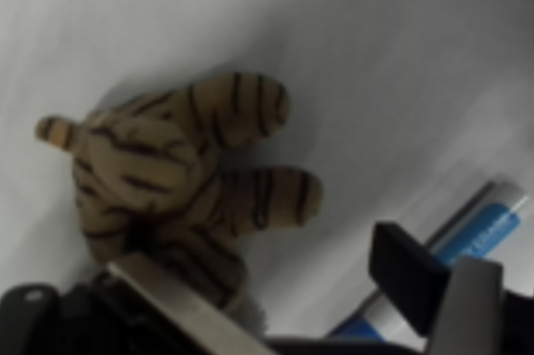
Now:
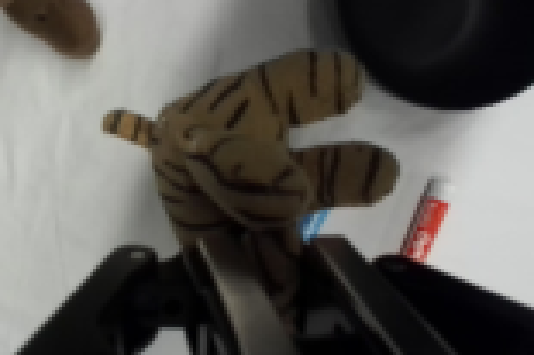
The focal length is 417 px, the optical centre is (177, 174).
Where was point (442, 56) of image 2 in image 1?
out of view
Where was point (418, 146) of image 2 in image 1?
out of view
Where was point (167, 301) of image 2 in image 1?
on the gripper
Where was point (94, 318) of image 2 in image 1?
on the gripper
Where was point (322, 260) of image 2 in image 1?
on the gripper
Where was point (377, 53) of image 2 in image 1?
out of view
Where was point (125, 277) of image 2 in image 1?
on the gripper
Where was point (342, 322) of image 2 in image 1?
on the gripper
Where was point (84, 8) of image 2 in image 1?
out of view
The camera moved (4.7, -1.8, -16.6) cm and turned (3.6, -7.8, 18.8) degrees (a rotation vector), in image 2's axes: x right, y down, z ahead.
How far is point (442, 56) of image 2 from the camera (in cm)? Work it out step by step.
Same point in image 1: out of view, so can't triangulate
Estimated depth ≈ 34.2 cm
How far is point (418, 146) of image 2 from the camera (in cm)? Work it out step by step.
Same point in image 1: out of view, so can't triangulate
Estimated depth ≈ 35.3 cm
